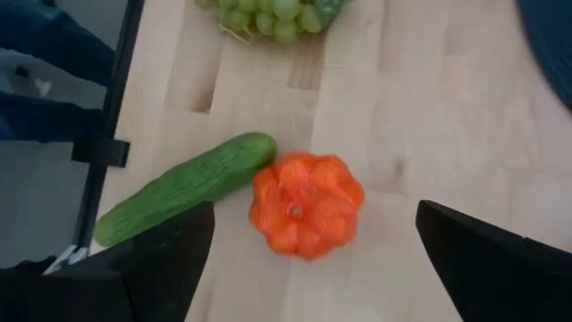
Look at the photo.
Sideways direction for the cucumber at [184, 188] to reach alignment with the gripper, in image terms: right.
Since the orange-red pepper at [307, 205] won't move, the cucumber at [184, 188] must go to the right in the image to meet it.
